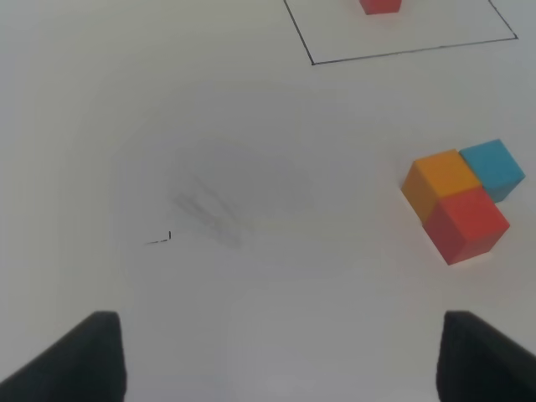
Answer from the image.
If the hand keeps moving straight where it points, how far until the fingertips are level with the blue matte cube at (490,159)? Report lengths in m. Roughly is fine.
Looks like 0.27 metres.
If the hand keeps moving straight where it points, how far until the fingertips are level with the orange block at (441,175)? Report lengths in m. Roughly is fine.
Looks like 0.26 metres.
If the hand keeps moving straight where it points, how far until the fingertips are level with the red cube at (466,224)? Report lengths in m. Roughly is fine.
Looks like 0.22 metres.
Should the hand be moved left or right to match up with the blue matte cube at (490,159)?
right
How far should you strafe to line up with the orange block at (441,175)? Report lengths in m. Roughly is fine.
It comes to 0.13 metres right.
sideways move needed to align with the red cube at (466,224)? Report lengths in m. Roughly is fine.
About 0.14 metres right.
